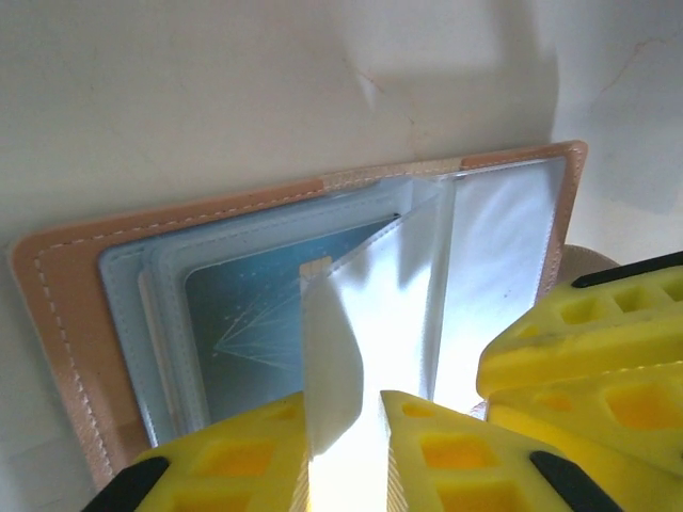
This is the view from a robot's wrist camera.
Operator: Find the distance between the point at (531, 125) and the camera. Answer in meters. Round it.
Robot: 0.13 meters
Operator: Tell which is farther away: the point at (486, 335) or the point at (266, 28).
Robot: The point at (486, 335)
Operator: Say the depth of the point at (648, 326). Answer in meters. Round it.
Robot: 0.09 meters
Operator: The point at (121, 61) nearer to the lens than the point at (399, 246)?
Robot: Yes
Operator: distance from camera to the point at (620, 386), in meters? Round it.
Robot: 0.08 meters
Operator: How far would I have to move to get from the point at (399, 246) to the point at (486, 335) in a straight line, in meters? Round it.
Robot: 0.07 meters
